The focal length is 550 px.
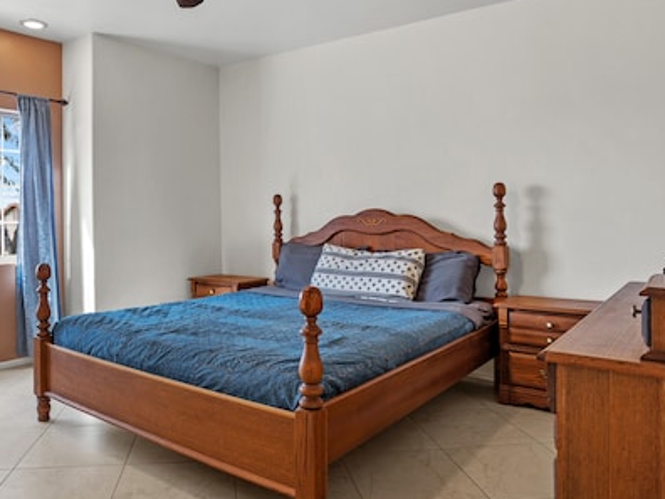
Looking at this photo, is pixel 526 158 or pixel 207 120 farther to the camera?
pixel 207 120

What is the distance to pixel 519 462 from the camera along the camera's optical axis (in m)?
2.79

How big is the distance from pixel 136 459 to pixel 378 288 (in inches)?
75.1

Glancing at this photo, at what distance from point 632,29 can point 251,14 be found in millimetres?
2426

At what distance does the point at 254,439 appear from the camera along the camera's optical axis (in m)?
2.11

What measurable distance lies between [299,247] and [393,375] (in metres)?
2.16

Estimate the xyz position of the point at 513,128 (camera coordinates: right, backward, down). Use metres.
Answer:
(1.21, -3.89, -0.83)

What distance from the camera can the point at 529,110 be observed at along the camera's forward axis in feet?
12.6

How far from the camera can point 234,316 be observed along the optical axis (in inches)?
126

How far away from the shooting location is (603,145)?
364 centimetres

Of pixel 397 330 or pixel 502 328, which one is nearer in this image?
pixel 397 330

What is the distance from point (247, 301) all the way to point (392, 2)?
89.5 inches

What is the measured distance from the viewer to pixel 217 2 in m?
3.55

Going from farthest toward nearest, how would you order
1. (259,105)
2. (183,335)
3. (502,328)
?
(259,105)
(502,328)
(183,335)

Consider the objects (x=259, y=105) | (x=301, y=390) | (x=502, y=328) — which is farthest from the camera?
(x=259, y=105)

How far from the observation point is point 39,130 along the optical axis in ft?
13.2

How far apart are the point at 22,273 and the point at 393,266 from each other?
281 cm

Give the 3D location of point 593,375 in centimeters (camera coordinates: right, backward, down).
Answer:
(58, -134, 28)

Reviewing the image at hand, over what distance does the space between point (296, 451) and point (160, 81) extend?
3.69m

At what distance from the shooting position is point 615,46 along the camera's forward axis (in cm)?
356

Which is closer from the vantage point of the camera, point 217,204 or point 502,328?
point 502,328

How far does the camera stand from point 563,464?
53.8 inches

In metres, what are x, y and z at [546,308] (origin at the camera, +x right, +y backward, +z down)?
(1.23, -3.41, 0.33)
